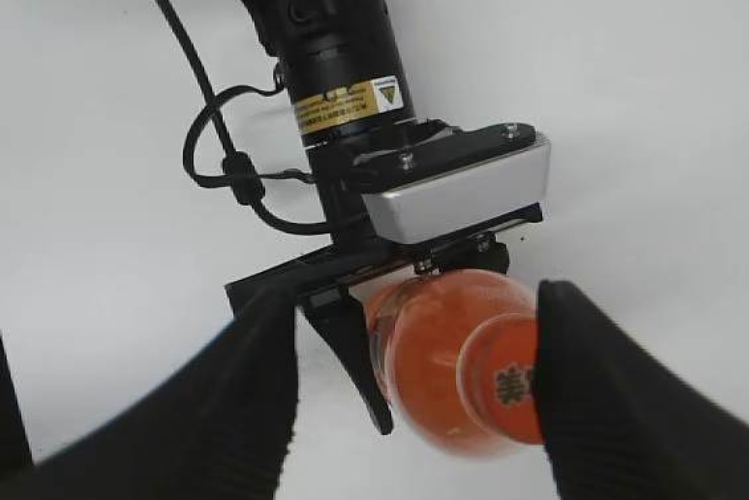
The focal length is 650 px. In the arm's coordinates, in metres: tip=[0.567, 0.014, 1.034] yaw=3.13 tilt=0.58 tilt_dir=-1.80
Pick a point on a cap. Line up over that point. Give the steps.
Cap: at (499, 366)
Spot straight below the gripper: (367, 314)
Error right in the image ≈ 0.021 m
Error up in the image ≈ -0.009 m
Image right, in the arm's axes = (cos(yaw), sin(yaw)) = (cos(3.13), sin(3.13)) = (-1.000, 0.012)
Image up, in the arm's axes = (-sin(yaw), cos(yaw)) = (-0.012, -1.000)
Move = error right · image right + error up · image up = 0.021 · (-1.000, 0.012) + (-0.009) · (-0.012, -1.000) = (-0.021, 0.009) m
Target = tip + move = (0.567, 0.014) + (-0.021, 0.009) = (0.546, 0.023) m
Length of the move = √((-0.021)² + 0.009²) = 0.023 m
Lined up before the move (within 0.02 m)? 0.023 ≥ 0.02, so no
